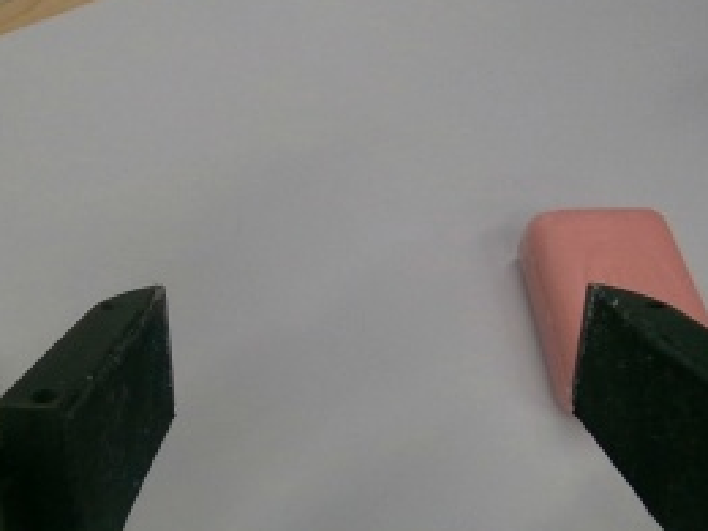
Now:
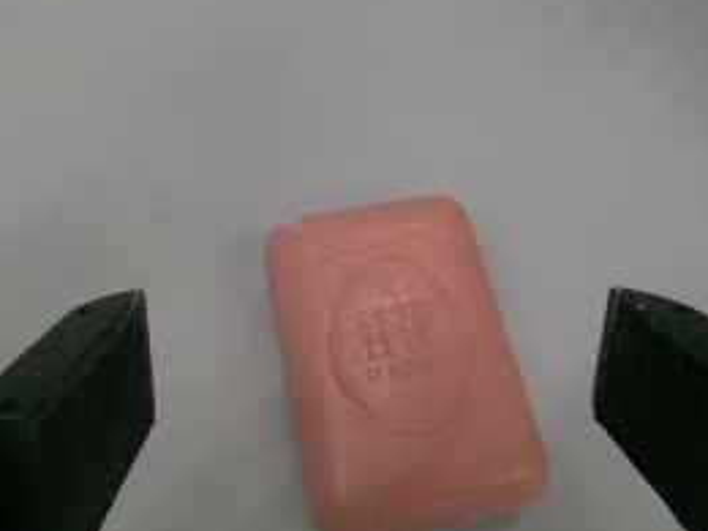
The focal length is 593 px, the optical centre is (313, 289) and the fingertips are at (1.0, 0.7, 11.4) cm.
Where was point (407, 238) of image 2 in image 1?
[629, 230]
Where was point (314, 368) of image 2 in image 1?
[567, 309]
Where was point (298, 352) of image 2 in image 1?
[554, 297]
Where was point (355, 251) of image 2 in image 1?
[595, 234]
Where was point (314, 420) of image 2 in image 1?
[563, 347]
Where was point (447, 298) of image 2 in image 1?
[658, 269]
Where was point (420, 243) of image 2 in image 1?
[638, 235]
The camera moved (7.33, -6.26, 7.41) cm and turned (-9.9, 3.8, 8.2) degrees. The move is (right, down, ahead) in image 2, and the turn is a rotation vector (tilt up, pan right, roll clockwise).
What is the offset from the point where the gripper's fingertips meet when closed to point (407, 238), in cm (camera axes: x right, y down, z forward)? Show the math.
Same point in image 1: (629, 230)
Lens distortion: small
Corrected for the turn = (629, 230) rotated by (9.9, -3.8, -8.2) degrees = (572, 85)
Parallax in x = 572 - 407 = 165 px
Pixels from centre = 572 - 313 = 259 px
Depth = (focal length * move right - pixels from centre * move ahead) / parallax = (593 * 7.33 - 259 * 7.41) / 165 = (4346.69 - 1919.19) / 165 = 2427.5 / 165 = 14.7 cm
Right of the camera = (x - centre x) * depth / focal length = (407 - 313) * 14.7 / 593 = 2.3 cm
Down from the camera = (y - centre y) * depth / focal length = (238 - 289) * 14.7 / 593 = -1.3 cm
From the fingertips = (right, down, depth) - fingertips = (2.3, -1.3, 14.7) - (1.0, 0.7, 11.4) = (1.3, -2.0, 3.3) cm
Between the fingers? no
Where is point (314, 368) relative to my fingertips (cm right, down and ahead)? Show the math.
Same point in image 1: (567, 309)
Lens distortion: small
Corrected for the turn = (567, 309) rotated by (9.9, -3.8, -8.2) degrees = (518, 174)
Parallax in x = 518 - 314 = 204 px
Pixels from centre = 518 - 313 = 205 px
Depth = (focal length * move right - pixels from centre * move ahead) / parallax = (593 * 7.33 - 205 * 7.41) / 204 = (4346.69 - 1519.05) / 204 = 2827.64 / 204 = 13.9 cm
Right of the camera = (x - centre x) * depth / focal length = (314 - 313) * 13.9 / 593 = 0.0 cm
Down from the camera = (y - centre y) * depth / focal length = (368 - 289) * 13.9 / 593 = 1.9 cm
From the fingertips = (right, down, depth) - fingertips = (0.0, 1.9, 13.9) - (1.0, 0.7, 11.4) = (-1.0, 1.2, 2.5) cm
Between the fingers? no
